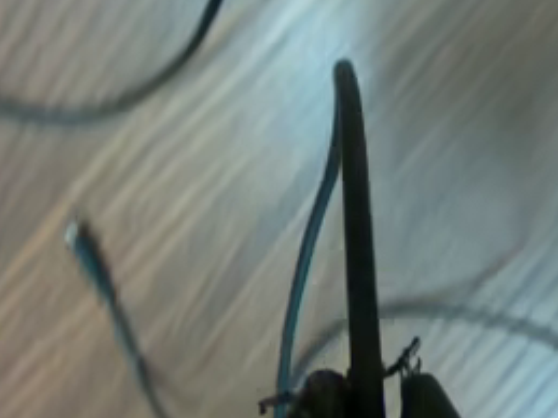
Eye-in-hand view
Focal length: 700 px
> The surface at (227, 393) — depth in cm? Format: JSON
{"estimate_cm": 35.0}
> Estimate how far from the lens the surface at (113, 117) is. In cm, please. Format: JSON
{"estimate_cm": 31.6}
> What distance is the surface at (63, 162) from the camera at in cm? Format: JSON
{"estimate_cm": 32.6}
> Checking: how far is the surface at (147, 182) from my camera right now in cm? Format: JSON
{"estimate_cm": 32.2}
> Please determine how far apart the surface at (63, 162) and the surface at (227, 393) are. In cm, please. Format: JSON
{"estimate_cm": 13.1}
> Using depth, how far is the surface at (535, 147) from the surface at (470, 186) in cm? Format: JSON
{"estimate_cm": 3.2}
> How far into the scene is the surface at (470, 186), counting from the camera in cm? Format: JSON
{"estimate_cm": 29.6}
